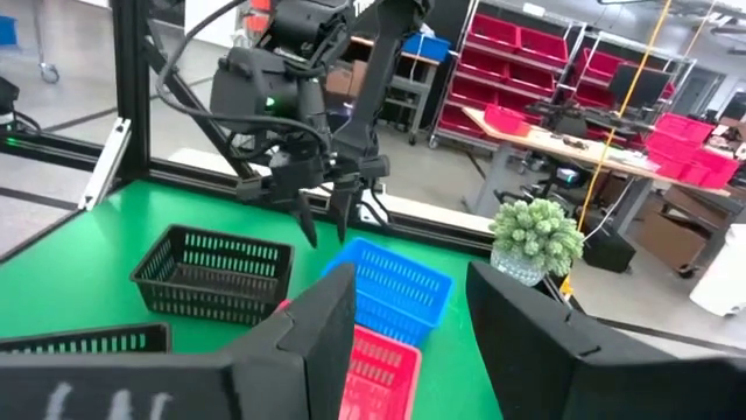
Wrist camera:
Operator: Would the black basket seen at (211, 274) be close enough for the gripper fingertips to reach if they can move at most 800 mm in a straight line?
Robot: yes
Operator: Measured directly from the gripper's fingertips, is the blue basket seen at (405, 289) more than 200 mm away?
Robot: yes
